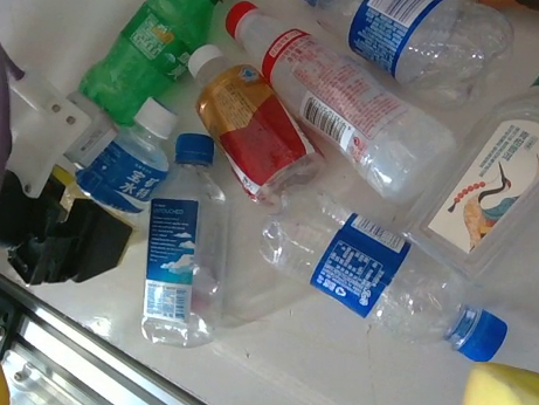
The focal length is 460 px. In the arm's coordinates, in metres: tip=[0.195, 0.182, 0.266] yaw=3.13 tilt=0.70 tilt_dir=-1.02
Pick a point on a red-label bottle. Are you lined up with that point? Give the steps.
Red-label bottle: at (349, 114)
Spot straight below the gripper: (372, 309)
Offset right in the image ≈ -0.010 m
Offset up in the image ≈ 0.121 m
Image right, in the arm's axes = (cos(yaw), sin(yaw)) = (cos(3.13), sin(3.13)) = (-1.000, 0.012)
Image up, in the arm's axes = (-sin(yaw), cos(yaw)) = (-0.012, -1.000)
Move = offset right × image right + offset up × image up = -0.010 × (-1.000, 0.012) + 0.121 × (-0.012, -1.000) = (0.009, -0.121) m
New position = tip + move = (0.195, 0.182) + (0.009, -0.121) = (0.204, 0.061) m
Length of the move = √(0.009² + (-0.121)²) = 0.121 m
Lined up (within 0.02 m)? 0.121 ≥ 0.02, so no
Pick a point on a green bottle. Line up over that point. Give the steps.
Green bottle: at (150, 43)
Spot straight below the gripper: (372, 309)
Offset right in the image ≈ -0.163 m
Offset up in the image ≈ 0.201 m
Image right, in the arm's axes = (cos(yaw), sin(yaw)) = (cos(3.13), sin(3.13)) = (-1.000, 0.012)
Image up, in the arm's axes = (-sin(yaw), cos(yaw)) = (-0.012, -1.000)
Move = offset right × image right + offset up × image up = -0.163 × (-1.000, 0.012) + 0.201 × (-0.012, -1.000) = (0.161, -0.203) m
New position = tip + move = (0.195, 0.182) + (0.161, -0.203) = (0.356, -0.021) m
Length of the move = √(0.161² + (-0.203)²) = 0.259 m
Already lined up (within 0.02 m)? 0.259 ≥ 0.02, so no
